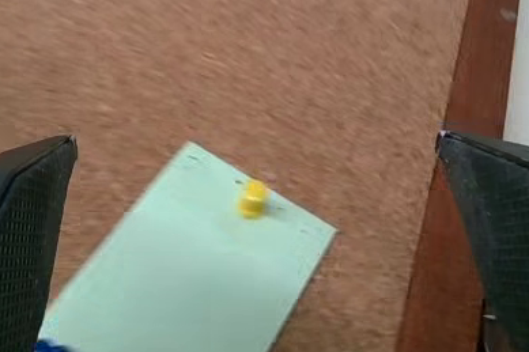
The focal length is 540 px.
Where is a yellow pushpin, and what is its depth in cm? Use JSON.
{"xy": [254, 197], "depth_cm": 14.5}
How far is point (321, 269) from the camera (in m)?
0.141
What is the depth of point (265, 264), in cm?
14.1
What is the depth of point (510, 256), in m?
0.081
